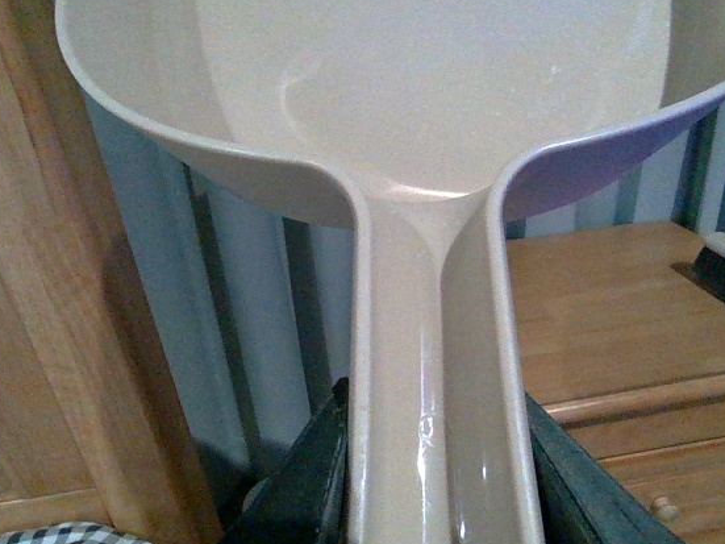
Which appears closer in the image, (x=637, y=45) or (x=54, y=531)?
(x=637, y=45)

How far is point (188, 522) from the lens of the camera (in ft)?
1.500

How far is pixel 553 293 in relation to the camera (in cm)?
70.1

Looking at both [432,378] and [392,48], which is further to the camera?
[392,48]

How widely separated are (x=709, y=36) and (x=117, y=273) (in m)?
0.367

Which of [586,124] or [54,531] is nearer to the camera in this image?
[586,124]

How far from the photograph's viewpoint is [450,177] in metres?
0.178

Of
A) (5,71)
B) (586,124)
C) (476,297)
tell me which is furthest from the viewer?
(5,71)

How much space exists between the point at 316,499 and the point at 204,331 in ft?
2.857

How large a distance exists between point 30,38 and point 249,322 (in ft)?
1.873

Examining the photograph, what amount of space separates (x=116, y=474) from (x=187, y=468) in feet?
0.192

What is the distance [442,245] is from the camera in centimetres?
11.1

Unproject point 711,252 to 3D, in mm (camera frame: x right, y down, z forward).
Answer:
(447, -25, 654)

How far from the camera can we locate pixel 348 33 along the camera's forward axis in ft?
0.648

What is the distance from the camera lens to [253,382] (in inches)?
35.44

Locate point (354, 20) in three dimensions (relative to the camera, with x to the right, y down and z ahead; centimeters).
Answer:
(-0.3, -9.4, 19.8)

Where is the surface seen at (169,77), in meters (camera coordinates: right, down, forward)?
(-0.070, -0.070, 0.193)

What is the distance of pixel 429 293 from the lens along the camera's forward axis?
4.20 inches

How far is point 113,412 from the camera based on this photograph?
402 millimetres

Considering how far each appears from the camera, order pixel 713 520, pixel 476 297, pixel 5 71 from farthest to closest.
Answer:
pixel 713 520 > pixel 5 71 > pixel 476 297

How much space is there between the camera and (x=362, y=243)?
9.4 centimetres

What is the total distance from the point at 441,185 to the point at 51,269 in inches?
11.55

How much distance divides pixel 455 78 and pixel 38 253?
0.298 metres
